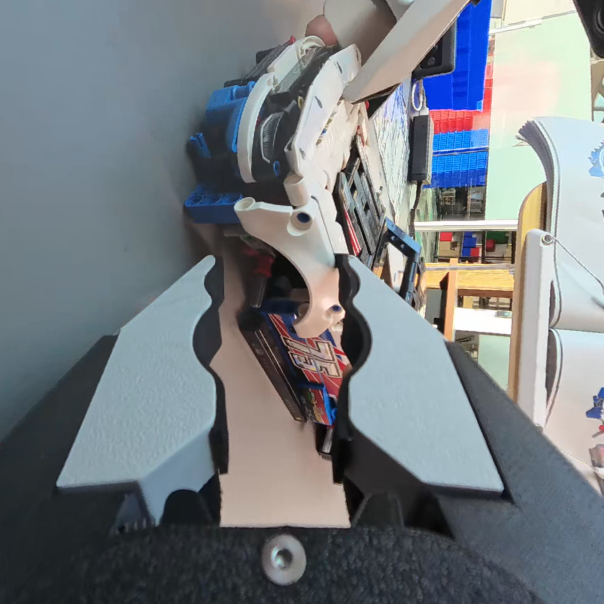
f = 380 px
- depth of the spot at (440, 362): 88 millimetres
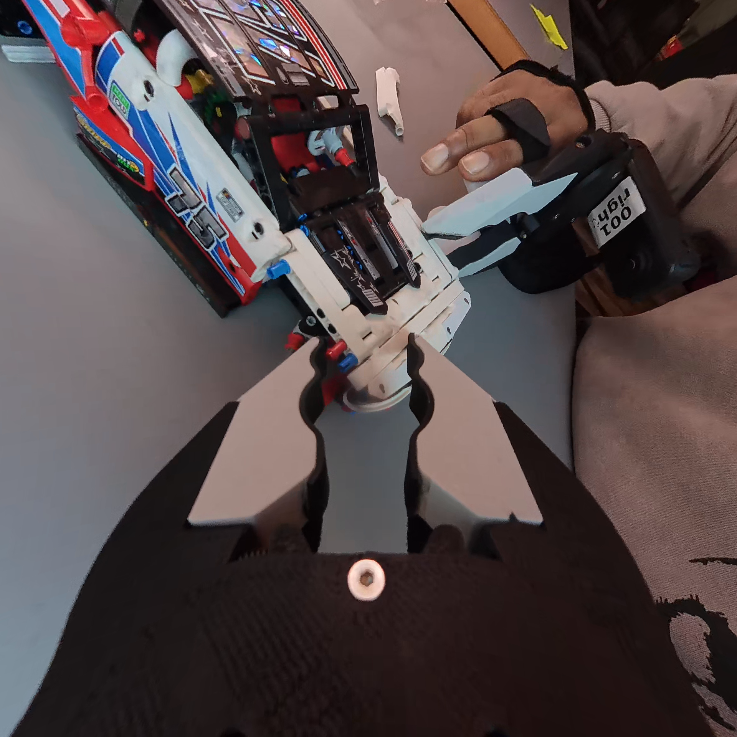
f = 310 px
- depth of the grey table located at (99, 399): 119 millimetres
